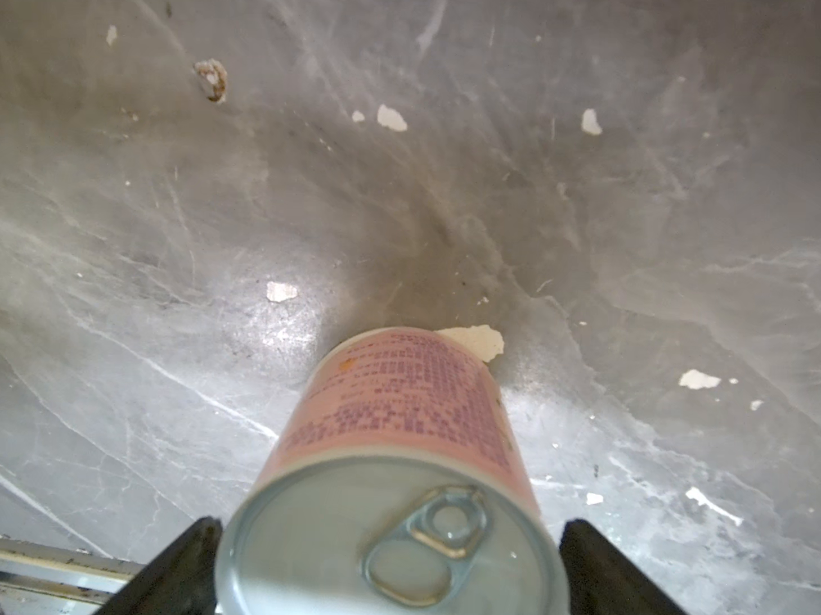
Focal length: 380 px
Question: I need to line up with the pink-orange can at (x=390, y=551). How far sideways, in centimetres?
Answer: Maybe 0.1 centimetres right.

